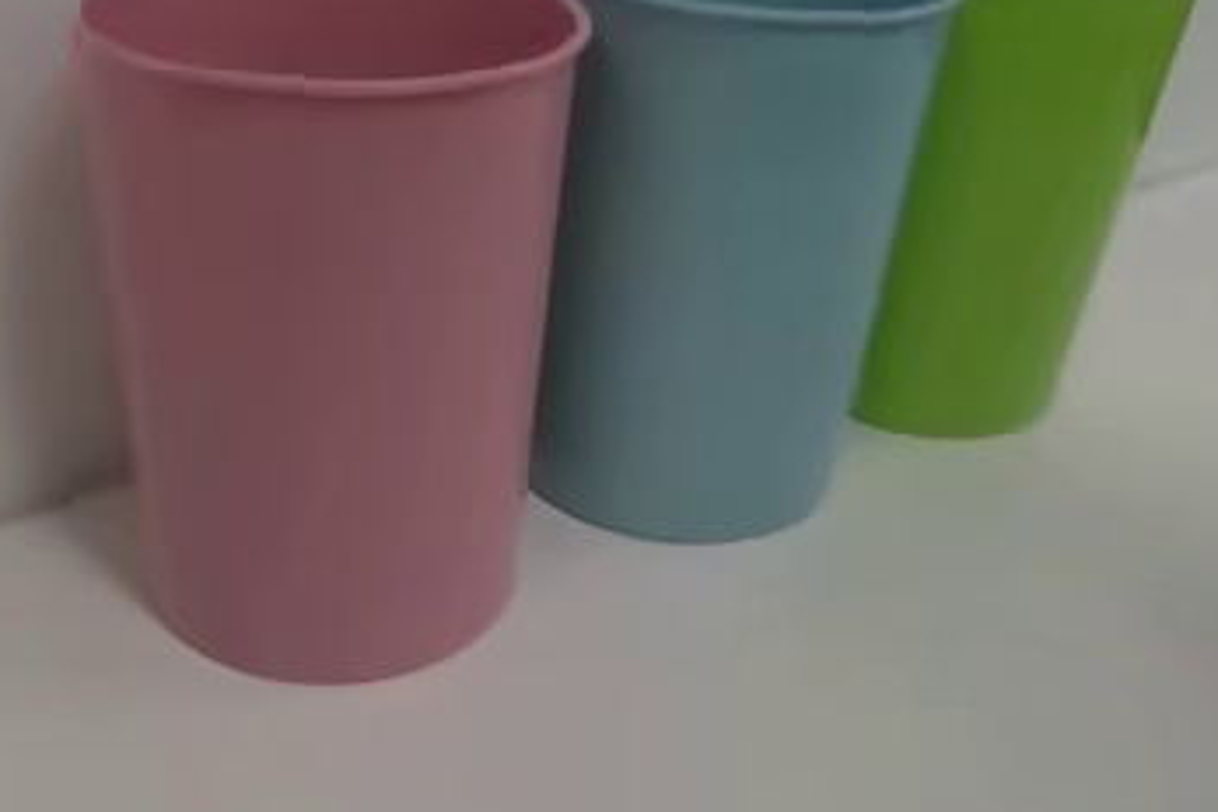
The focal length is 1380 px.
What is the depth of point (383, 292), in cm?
41.5
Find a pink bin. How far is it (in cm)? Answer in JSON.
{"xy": [330, 250], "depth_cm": 40.3}
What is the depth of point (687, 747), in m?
0.484
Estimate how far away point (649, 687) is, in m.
0.512
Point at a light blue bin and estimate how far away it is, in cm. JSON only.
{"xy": [736, 162], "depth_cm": 48.9}
